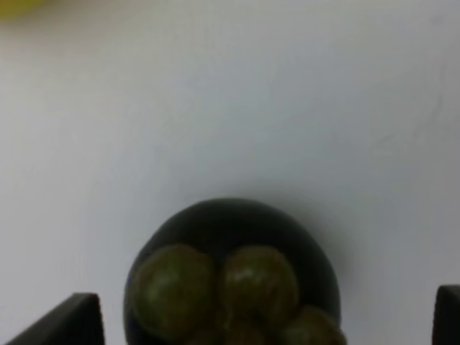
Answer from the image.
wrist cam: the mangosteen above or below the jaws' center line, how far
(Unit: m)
0.006 up
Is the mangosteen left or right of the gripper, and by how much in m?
0.009 left
